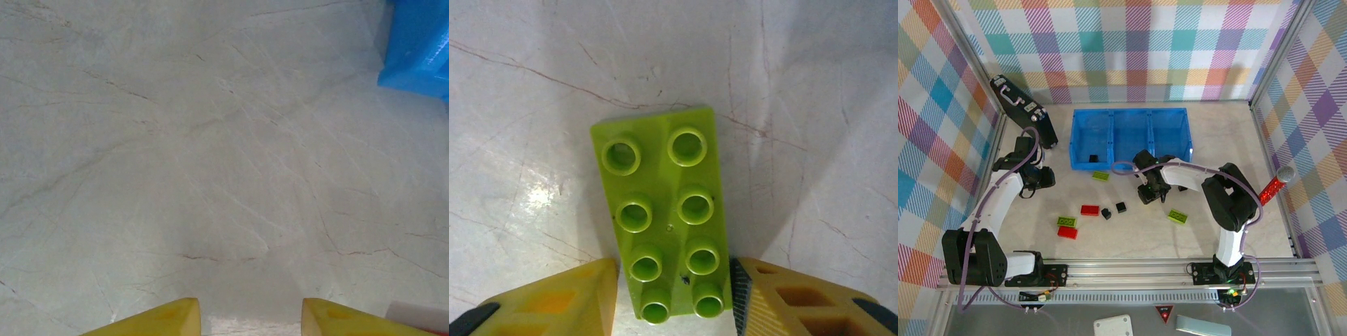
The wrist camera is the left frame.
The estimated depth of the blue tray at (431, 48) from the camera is 5.4 inches.
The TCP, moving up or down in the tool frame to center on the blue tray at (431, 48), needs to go 2.7 inches up.
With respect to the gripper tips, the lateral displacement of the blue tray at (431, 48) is 3.1 inches right.
